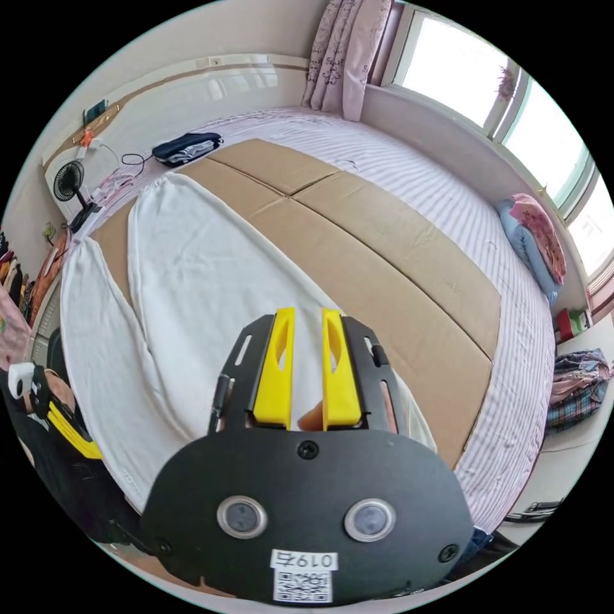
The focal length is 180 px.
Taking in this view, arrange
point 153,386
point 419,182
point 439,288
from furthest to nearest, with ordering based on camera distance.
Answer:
point 419,182 > point 439,288 > point 153,386

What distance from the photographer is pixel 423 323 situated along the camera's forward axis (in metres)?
0.360

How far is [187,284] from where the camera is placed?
0.325m

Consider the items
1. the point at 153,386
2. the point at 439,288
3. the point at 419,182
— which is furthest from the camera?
the point at 419,182

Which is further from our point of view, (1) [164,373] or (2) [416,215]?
(2) [416,215]

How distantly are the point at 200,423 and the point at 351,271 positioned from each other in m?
0.413

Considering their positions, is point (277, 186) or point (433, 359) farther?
point (277, 186)

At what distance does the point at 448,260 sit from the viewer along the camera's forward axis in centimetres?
44.4

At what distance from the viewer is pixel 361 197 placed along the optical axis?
501mm

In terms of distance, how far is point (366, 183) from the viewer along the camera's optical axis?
543 mm

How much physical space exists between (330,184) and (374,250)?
12.04 inches

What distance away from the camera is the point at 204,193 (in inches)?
17.26

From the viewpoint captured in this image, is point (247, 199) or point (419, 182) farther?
point (419, 182)

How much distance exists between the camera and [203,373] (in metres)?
0.267

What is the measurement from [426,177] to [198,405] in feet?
4.512

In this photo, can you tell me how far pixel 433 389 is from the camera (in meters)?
0.304

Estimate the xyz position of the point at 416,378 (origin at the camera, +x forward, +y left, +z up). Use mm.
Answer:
(307, -213, -124)

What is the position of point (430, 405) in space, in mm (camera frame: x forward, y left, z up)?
(289, -248, -181)

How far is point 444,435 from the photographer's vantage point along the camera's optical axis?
0.866ft

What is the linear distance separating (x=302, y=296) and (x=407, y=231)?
0.397m

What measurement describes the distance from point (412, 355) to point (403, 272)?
20.6 centimetres

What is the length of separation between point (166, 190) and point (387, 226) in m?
0.767

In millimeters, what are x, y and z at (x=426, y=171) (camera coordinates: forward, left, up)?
(783, -763, 928)
